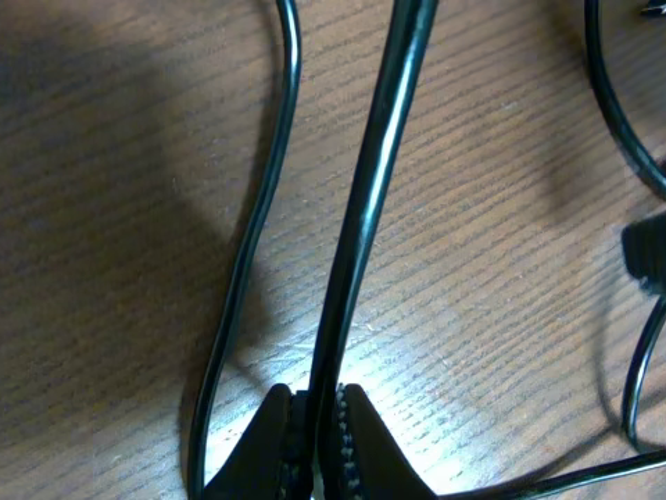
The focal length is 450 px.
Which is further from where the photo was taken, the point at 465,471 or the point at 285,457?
the point at 465,471

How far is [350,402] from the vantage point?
8.3 cm

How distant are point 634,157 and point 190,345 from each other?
156mm

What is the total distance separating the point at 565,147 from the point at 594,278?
0.148ft

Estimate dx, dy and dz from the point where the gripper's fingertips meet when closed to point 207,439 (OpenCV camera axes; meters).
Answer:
(-0.028, 0.014, 0.018)

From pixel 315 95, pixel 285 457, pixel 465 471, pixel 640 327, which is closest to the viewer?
pixel 285 457

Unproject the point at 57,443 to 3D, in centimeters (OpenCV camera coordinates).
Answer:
(-6.4, 4.5, 10.2)

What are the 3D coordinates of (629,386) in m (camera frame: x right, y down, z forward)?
(0.105, 0.048, 0.162)

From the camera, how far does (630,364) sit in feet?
0.53

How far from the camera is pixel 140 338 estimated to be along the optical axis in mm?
107

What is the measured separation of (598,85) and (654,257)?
0.07m

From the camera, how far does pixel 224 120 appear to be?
0.363 ft

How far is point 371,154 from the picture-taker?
0.239 feet

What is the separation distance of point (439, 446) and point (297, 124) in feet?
0.34

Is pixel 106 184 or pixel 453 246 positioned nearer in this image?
pixel 106 184

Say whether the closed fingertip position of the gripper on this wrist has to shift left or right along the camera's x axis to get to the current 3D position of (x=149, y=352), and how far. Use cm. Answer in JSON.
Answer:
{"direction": "left", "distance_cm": 4.1}

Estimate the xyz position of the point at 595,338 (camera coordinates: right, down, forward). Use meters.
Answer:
(0.089, 0.030, 0.155)

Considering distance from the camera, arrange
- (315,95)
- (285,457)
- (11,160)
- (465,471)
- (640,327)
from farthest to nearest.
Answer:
(640,327) → (465,471) → (315,95) → (11,160) → (285,457)

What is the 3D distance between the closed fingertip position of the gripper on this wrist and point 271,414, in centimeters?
2.0

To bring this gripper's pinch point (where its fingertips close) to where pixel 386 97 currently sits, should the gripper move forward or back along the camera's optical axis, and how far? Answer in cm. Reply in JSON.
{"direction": "back", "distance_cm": 2.5}

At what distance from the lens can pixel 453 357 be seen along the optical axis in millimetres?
137

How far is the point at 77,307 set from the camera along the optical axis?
102 millimetres

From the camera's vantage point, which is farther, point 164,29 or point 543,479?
point 543,479

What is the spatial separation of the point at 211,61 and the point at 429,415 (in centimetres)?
11.5

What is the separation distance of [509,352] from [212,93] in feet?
0.38

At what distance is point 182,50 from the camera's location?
10.6cm

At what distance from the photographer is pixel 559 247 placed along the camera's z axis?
5.83 inches
